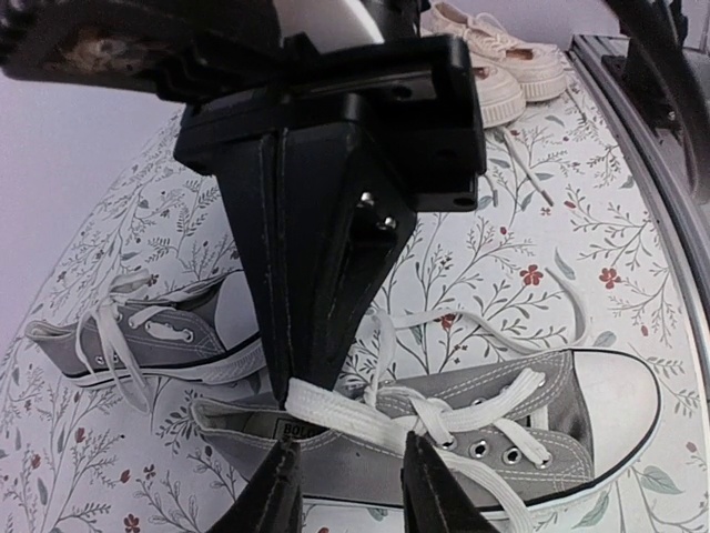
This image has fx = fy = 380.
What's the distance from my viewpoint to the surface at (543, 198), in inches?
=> 11.8 inches
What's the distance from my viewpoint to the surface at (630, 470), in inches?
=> 6.1 inches
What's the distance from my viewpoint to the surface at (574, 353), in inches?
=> 7.0 inches
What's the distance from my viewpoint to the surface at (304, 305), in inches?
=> 3.9 inches
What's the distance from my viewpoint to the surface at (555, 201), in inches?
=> 11.6 inches
